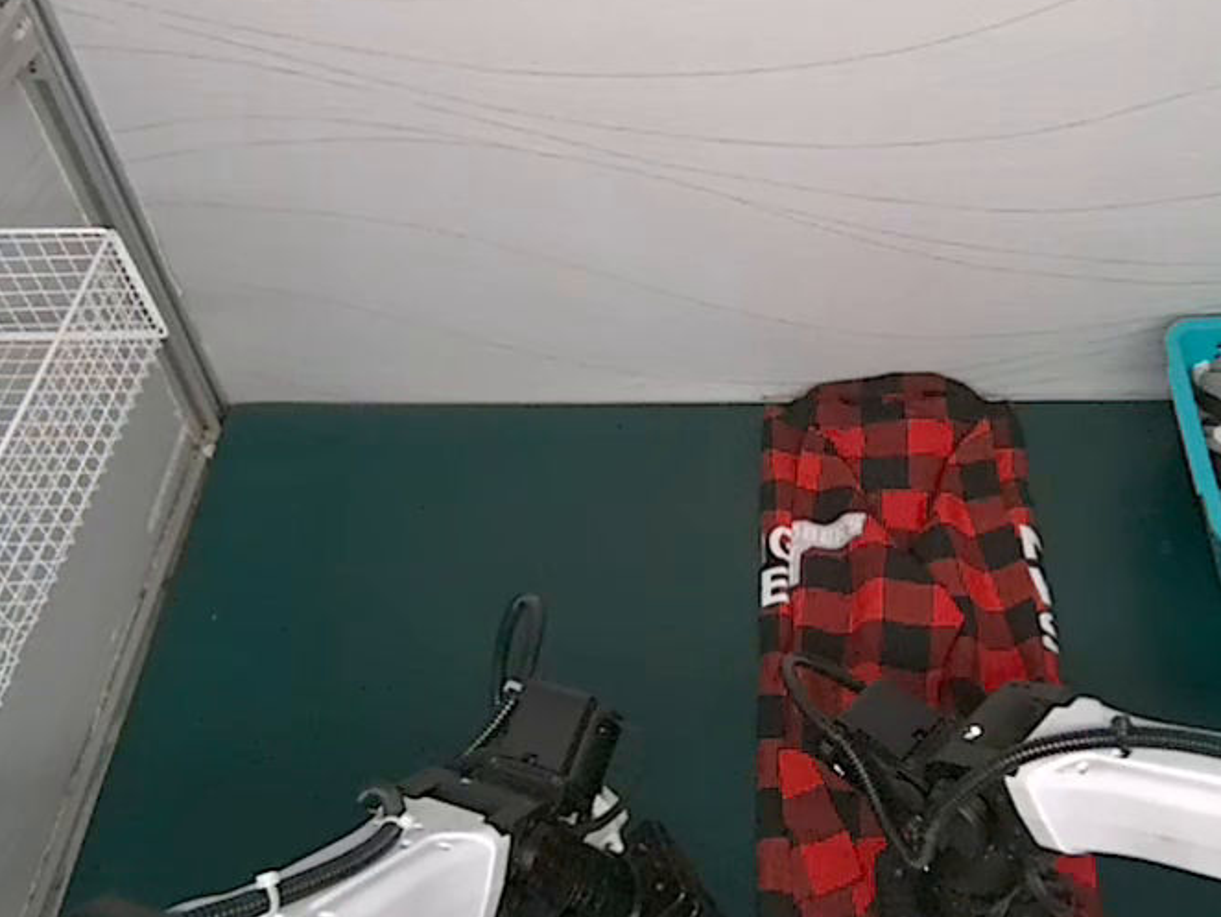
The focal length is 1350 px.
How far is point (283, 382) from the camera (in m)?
1.258
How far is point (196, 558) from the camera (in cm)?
113.9
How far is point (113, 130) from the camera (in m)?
1.058
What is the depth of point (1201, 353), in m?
1.179
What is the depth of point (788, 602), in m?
1.086
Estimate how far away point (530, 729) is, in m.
0.755
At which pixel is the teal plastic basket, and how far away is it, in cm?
(1194, 340), 117.1 cm
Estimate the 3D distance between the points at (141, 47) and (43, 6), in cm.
6.5
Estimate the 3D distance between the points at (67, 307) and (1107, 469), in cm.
87.0
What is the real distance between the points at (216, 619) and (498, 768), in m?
0.467
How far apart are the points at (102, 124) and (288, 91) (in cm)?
15.8
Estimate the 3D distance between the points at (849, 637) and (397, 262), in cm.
51.3
